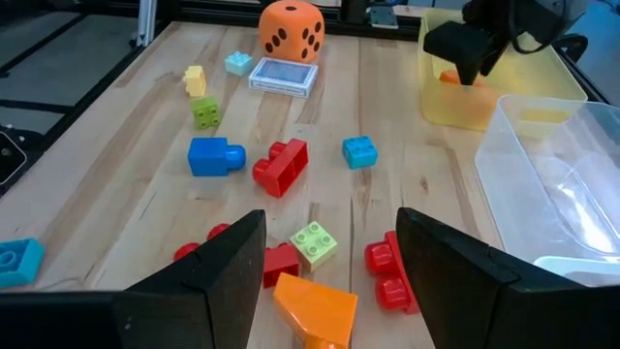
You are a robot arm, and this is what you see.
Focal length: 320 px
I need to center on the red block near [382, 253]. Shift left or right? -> Right.
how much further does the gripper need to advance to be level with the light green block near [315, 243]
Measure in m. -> 0.147 metres.
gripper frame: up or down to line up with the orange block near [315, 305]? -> Down.
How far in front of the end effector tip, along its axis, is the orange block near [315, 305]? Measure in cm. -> 8.8 centimetres.
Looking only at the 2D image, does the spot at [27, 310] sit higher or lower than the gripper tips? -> Lower.
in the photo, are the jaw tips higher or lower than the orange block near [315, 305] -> Higher.
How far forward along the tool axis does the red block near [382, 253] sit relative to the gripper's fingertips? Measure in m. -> 0.135 metres.
